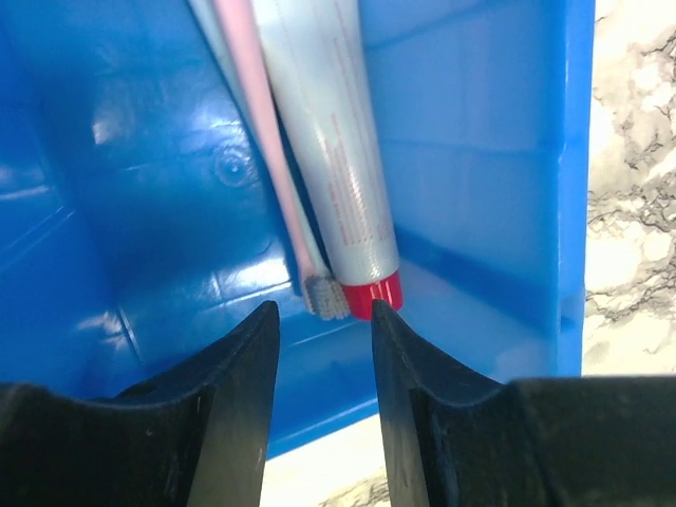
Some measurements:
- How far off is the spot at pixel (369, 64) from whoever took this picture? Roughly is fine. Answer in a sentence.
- The camera sees the spot at pixel (369, 64) at a depth of 18 cm.
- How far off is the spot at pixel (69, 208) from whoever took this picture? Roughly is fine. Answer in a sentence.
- The camera sees the spot at pixel (69, 208) at a depth of 16 cm.
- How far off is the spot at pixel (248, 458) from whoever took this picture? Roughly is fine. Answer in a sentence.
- The camera sees the spot at pixel (248, 458) at a depth of 10 cm.
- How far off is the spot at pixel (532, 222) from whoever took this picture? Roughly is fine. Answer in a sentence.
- The camera sees the spot at pixel (532, 222) at a depth of 12 cm.
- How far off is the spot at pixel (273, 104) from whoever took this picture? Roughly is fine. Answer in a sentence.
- The camera sees the spot at pixel (273, 104) at a depth of 18 cm.
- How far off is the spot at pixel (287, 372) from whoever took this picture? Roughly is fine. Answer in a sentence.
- The camera sees the spot at pixel (287, 372) at a depth of 20 cm.
